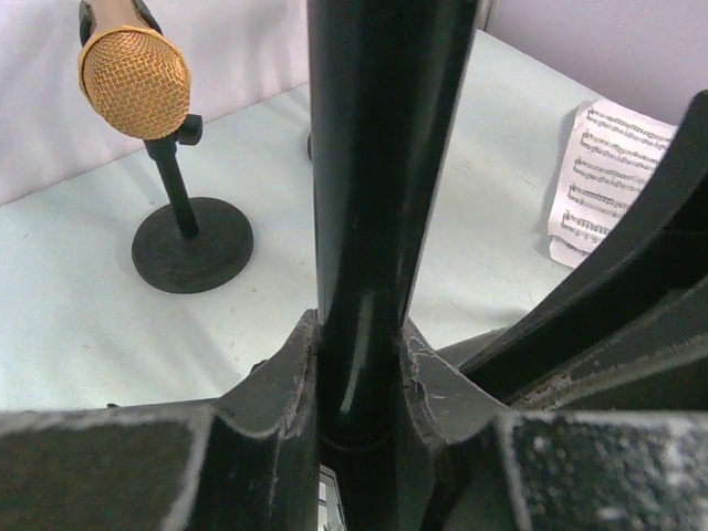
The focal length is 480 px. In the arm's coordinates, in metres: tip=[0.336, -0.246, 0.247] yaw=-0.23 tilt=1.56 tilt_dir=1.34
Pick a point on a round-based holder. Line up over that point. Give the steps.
Round-based holder: at (193, 227)
Going straight down, the gripper lands at: (347, 504)
Offset right in the picture ≈ -0.153 m
Offset up in the picture ≈ 0.229 m
Picture right, in the arm's axes = (cos(yaw), sin(yaw)) = (cos(-0.23), sin(-0.23)) = (0.974, -0.228)
Picture up, in the arm's axes = (-sin(yaw), cos(yaw)) = (0.228, 0.974)
Move = offset right * picture right + offset up * picture up = -0.153 * (0.974, -0.228) + 0.229 * (0.228, 0.974) = (-0.097, 0.258) m
New position = tip + move = (0.336, -0.246) + (-0.097, 0.258) = (0.239, 0.012) m
Distance to move = sqrt((-0.097)^2 + 0.258^2) = 0.276 m
Lined up before moving (within 0.02 m)? 0.276 >= 0.02, so no
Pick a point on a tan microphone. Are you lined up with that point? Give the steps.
Tan microphone: at (135, 66)
Going straight down, the gripper lands at: (347, 504)
Offset right in the picture ≈ -0.105 m
Offset up in the picture ≈ 0.122 m
Picture right, in the arm's axes = (cos(yaw), sin(yaw)) = (cos(-0.23), sin(-0.23)) = (0.974, -0.228)
Picture up, in the arm's axes = (-sin(yaw), cos(yaw)) = (0.228, 0.974)
Move = offset right * picture right + offset up * picture up = -0.105 * (0.974, -0.228) + 0.122 * (0.228, 0.974) = (-0.074, 0.143) m
New position = tip + move = (0.336, -0.246) + (-0.074, 0.143) = (0.262, -0.103) m
Distance to move = sqrt((-0.074)^2 + 0.143^2) = 0.161 m
Lined up (within 0.02 m)? 0.161 >= 0.02, so no
